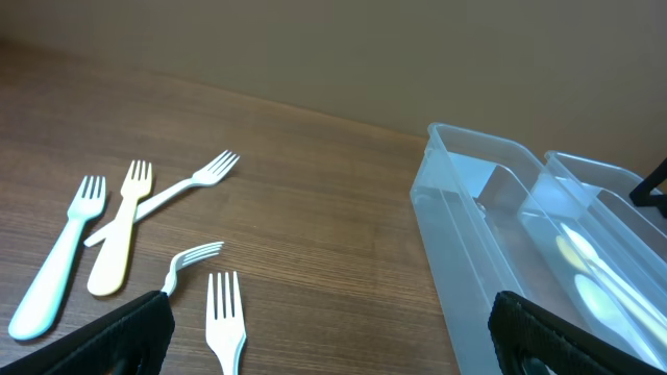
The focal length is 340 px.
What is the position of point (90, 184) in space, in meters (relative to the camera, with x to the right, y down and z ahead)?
(-0.234, -0.004, 0.321)

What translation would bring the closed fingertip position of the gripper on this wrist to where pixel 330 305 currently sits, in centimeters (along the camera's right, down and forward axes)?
(-0.2, 6.4, 18.7)

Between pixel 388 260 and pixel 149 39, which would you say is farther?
pixel 149 39

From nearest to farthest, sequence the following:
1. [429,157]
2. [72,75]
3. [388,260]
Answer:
1. [388,260]
2. [429,157]
3. [72,75]

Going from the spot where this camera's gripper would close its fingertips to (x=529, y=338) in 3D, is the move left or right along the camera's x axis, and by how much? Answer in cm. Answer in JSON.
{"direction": "right", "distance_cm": 4.6}

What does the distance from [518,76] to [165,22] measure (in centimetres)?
57.9

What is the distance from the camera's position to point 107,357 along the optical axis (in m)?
0.07

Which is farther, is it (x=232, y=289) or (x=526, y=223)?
(x=526, y=223)

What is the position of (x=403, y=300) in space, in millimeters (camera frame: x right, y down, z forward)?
(63, 102, 306)

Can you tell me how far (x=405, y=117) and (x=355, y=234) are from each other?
320 millimetres

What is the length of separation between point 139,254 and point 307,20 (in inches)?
16.40

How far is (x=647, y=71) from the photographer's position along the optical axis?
0.54m

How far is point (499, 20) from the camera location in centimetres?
51.0

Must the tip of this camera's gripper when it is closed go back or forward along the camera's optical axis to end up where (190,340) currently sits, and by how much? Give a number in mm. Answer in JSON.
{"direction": "forward", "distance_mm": 137}

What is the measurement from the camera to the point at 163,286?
0.26 meters

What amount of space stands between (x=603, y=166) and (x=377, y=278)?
351mm

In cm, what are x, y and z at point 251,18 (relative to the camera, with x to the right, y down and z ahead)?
(-12.9, -26.5, 52.4)

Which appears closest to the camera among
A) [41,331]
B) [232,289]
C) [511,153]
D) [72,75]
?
[41,331]

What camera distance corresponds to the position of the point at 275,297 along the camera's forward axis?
27.6 cm

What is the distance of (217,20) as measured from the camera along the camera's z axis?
0.53m

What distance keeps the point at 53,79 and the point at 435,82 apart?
1.894 ft

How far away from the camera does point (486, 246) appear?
23.9 centimetres

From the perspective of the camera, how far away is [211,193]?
361 millimetres

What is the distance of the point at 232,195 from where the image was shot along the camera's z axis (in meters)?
0.37

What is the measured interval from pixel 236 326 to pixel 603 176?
487mm

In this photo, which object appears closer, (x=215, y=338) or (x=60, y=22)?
(x=215, y=338)

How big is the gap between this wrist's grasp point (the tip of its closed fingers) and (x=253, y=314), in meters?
0.19
